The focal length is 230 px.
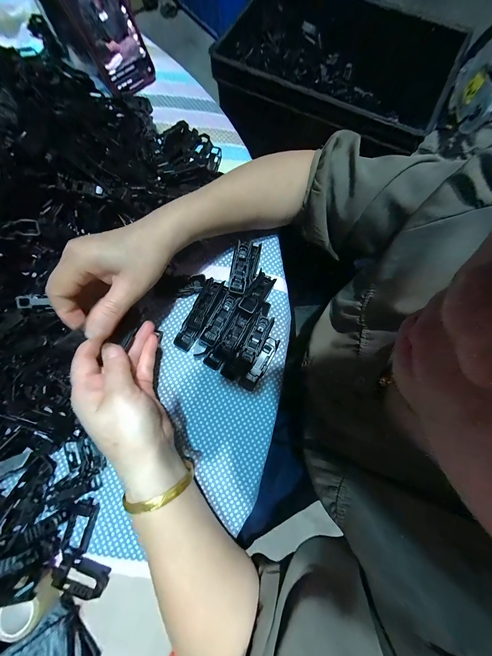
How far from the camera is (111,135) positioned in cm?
26.9

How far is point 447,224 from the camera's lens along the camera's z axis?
0.174 metres

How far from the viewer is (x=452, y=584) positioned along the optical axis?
0.458ft

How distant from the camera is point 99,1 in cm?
28.3

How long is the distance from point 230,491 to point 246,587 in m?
0.069

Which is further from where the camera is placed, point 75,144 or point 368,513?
point 75,144

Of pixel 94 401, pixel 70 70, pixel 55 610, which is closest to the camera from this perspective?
pixel 94 401

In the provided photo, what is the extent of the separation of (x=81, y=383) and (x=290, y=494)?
1.078 ft

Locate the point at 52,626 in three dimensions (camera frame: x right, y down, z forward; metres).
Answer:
(-0.169, 0.262, 0.199)

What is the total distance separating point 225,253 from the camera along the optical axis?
0.293 m

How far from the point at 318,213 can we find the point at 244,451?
279 mm

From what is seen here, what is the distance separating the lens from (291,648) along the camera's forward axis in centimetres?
16.1

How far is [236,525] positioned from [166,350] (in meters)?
0.200

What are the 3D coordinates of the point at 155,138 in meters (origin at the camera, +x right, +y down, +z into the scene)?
(-0.116, -0.243, 0.291)

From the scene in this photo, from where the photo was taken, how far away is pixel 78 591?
0.701ft

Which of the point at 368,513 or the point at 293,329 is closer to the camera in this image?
the point at 368,513

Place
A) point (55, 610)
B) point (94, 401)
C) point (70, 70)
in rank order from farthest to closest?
point (70, 70) → point (55, 610) → point (94, 401)

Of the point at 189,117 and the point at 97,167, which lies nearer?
the point at 97,167

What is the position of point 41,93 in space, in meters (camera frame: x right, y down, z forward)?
(-0.247, -0.282, 0.274)

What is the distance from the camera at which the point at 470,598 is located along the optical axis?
0.134 metres

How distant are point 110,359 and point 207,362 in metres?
0.098

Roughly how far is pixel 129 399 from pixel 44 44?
54.0cm

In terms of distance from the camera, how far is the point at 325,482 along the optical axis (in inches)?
8.66
